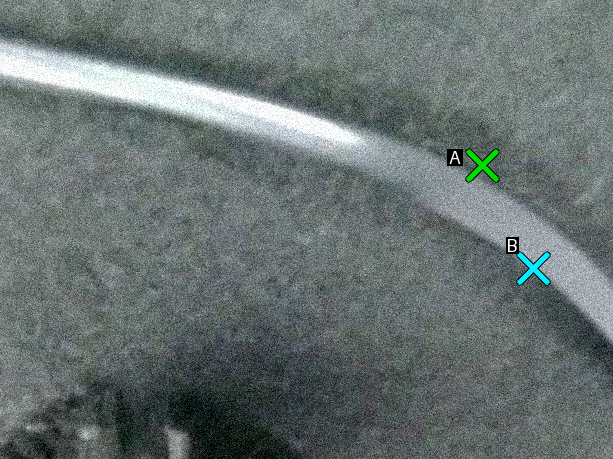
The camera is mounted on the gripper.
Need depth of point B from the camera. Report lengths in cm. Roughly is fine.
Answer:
It's roughly 13 centimetres from the lens.
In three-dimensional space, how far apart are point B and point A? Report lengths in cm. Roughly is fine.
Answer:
Close to 2 centimetres.
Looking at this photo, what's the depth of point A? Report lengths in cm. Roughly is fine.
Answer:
Its depth is about 12 centimetres.
